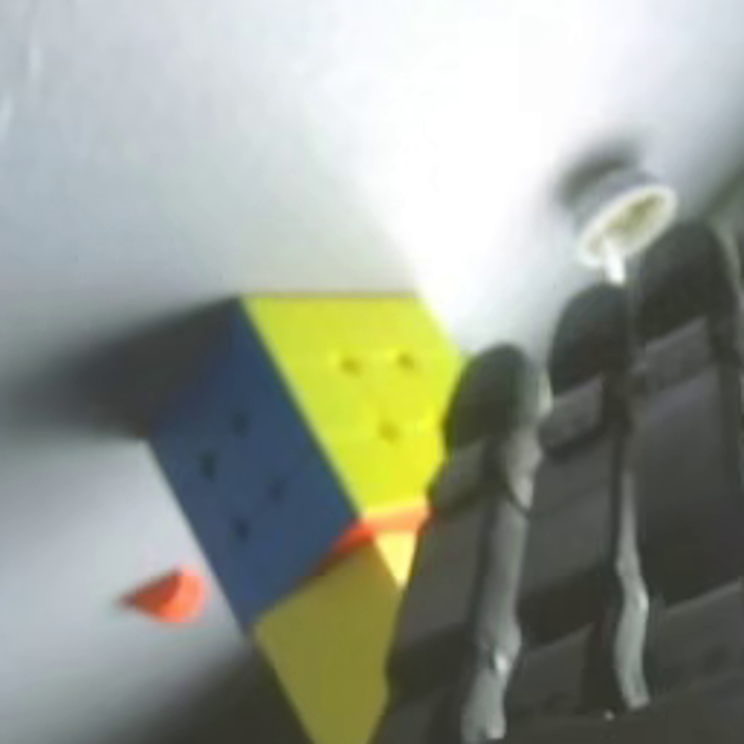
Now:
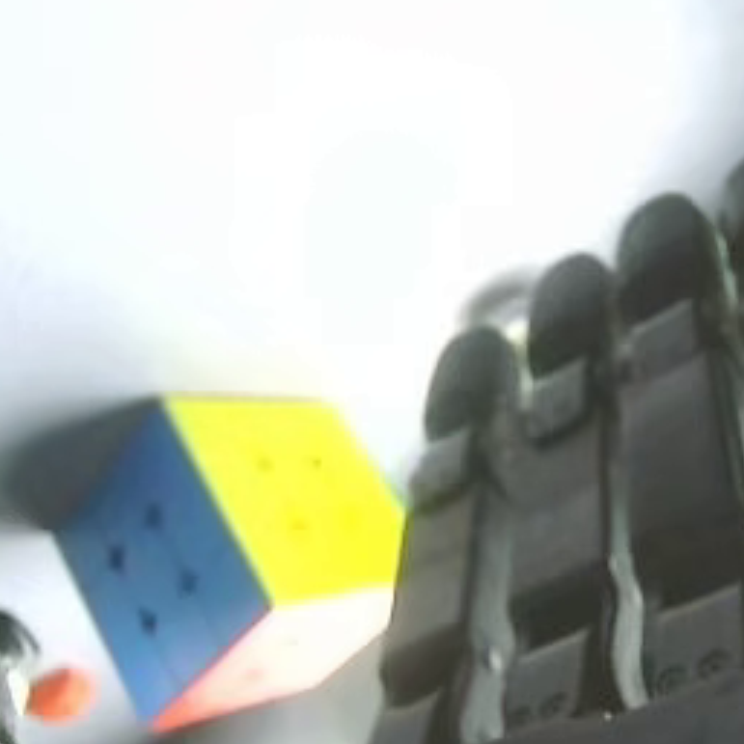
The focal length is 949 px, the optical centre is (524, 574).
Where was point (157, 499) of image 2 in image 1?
[243, 406]
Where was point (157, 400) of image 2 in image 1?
[238, 302]
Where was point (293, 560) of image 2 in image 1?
[381, 466]
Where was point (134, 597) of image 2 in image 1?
[226, 505]
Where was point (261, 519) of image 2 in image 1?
[346, 425]
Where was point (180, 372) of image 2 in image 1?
[261, 269]
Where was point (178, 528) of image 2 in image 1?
[263, 435]
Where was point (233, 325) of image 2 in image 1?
[308, 216]
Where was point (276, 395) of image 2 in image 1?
[360, 289]
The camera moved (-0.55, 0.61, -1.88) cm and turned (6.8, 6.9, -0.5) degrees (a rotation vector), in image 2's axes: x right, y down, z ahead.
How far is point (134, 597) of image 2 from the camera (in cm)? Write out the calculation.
In image 1: (226, 505)
Lens distortion: small
With the camera's turn undone = (226, 505) rotated by (-6.8, -6.9, 0.5) degrees = (96, 614)
Parallax in x = 96 - 134 = -38 px
Pixels from centre = 96 - 524 = -428 px
Depth = (focal length * move right - pixels from centre * move ahead) / parallax = (949 * (-0.55) - (-428) * (-1.88)) / (-38) = (-521.95 - 804.64) / (-38) = -1326.59 / (-38) = 34.9 cm
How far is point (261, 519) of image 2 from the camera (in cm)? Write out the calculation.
In image 1: (346, 425)
Lens distortion: small
With the camera's turn undone = (346, 425) rotated by (-6.8, -6.9, 0.5) degrees = (228, 534)
Parallax in x = 228 - 261 = -33 px
Pixels from centre = 228 - 524 = -296 px
Depth = (focal length * move right - pixels from centre * move ahead) / parallax = (949 * (-0.55) - (-296) * (-1.88)) / (-33) = (-521.95 - 556.48) / (-33) = -1078.43 / (-33) = 32.7 cm
